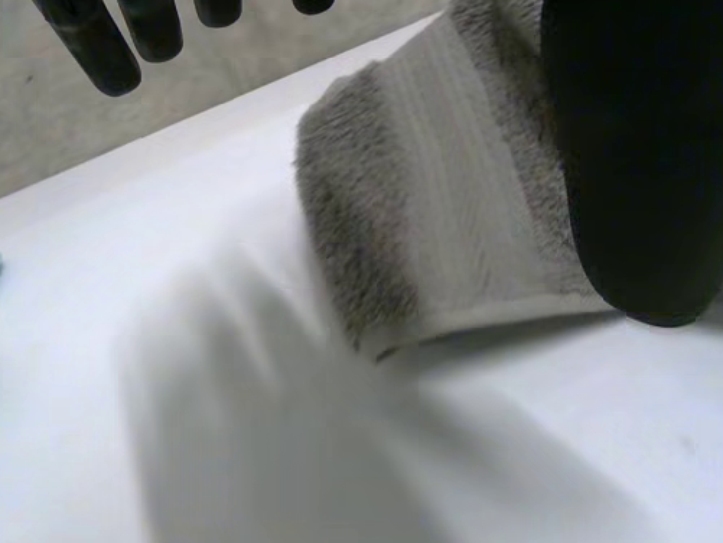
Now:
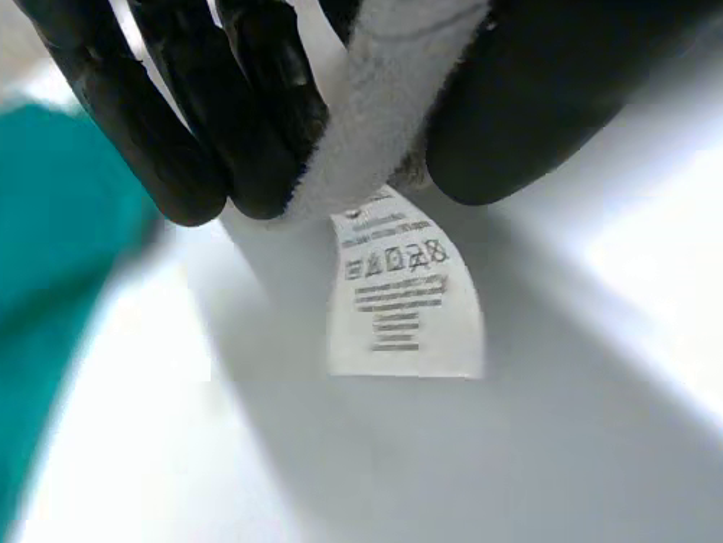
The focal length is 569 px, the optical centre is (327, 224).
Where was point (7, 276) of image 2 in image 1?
out of view
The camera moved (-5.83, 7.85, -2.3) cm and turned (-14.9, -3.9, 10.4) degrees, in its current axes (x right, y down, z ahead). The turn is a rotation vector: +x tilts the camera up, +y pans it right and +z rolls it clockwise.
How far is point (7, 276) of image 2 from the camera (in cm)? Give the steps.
Same point in image 1: out of view, so can't triangulate
Depth by eye ≈ 22.1 cm
